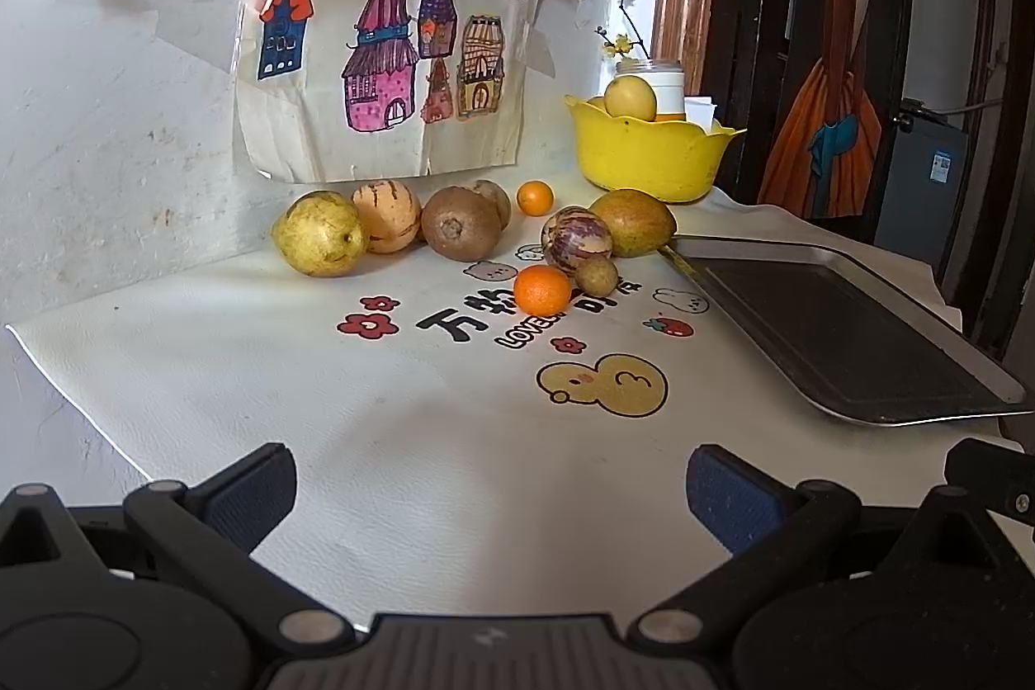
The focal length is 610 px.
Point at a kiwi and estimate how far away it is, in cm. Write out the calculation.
Location: (460, 222)
Endpoints: (423, 208), (497, 240)
Apparent span = sqrt((497 - 423)^2 + (240 - 208)^2) = 81 px
Actual span: about 5.4 cm
Distance from the camera = focal length * actual span / apparent span = 610 * 5.4 / 81 = 40.7 cm
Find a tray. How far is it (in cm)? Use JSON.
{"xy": [858, 345], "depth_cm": 35.9}
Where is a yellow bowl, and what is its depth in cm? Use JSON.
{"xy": [671, 162], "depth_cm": 63.0}
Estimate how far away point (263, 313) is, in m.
0.31
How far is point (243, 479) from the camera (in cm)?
10.7
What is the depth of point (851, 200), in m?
1.31
